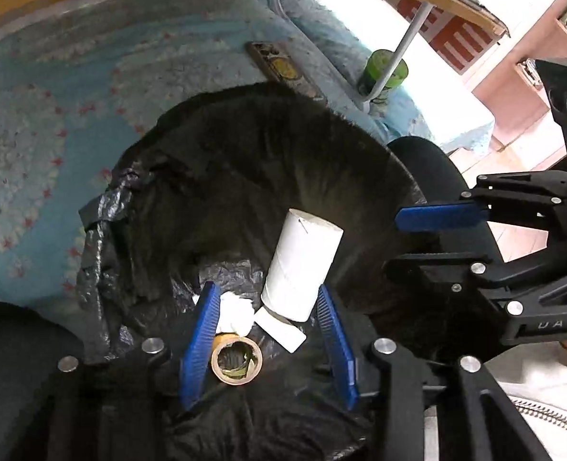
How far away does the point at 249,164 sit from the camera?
21.4 centimetres

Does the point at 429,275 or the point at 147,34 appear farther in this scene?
the point at 147,34

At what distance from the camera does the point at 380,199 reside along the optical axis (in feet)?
0.749

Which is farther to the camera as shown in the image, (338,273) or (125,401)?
(338,273)

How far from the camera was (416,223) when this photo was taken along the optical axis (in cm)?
17.0

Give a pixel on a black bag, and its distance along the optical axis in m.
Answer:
[262,158], 0.215 m

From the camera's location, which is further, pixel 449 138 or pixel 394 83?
pixel 449 138

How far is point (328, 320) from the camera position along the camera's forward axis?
0.329 feet

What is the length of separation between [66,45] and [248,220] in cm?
41.1

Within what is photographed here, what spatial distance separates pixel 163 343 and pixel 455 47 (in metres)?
0.516

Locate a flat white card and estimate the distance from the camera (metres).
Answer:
[279, 331], 0.288 metres

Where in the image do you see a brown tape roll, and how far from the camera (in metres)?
(237, 359), 0.253 metres

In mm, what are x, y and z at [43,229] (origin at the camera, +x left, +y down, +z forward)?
(254, 2, 235)

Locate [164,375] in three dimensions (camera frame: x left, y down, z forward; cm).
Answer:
(3.1, 3.9, 6.7)

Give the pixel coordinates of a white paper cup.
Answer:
[300,268]

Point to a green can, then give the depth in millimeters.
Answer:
(383, 75), 400 millimeters

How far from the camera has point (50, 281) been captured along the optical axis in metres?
0.228

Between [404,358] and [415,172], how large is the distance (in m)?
0.310

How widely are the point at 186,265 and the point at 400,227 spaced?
0.659ft

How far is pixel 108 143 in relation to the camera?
0.925 feet

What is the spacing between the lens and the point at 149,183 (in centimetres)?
13.9

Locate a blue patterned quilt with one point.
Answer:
[22, 158]

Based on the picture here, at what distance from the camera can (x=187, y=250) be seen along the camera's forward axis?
10.34 inches
